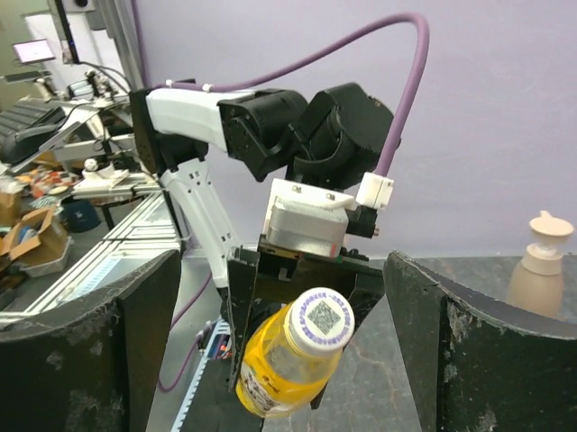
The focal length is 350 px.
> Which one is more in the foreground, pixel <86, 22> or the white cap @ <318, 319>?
The white cap @ <318, 319>
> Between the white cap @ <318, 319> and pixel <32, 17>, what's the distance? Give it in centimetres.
Around 456.0 cm
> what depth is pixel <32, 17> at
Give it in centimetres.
Around 341.5 cm
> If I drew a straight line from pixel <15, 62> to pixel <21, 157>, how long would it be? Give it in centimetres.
Around 415.5 cm
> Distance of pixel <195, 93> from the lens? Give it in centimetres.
Around 39.9 cm
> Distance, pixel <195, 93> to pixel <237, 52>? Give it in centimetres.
Around 34.6 cm
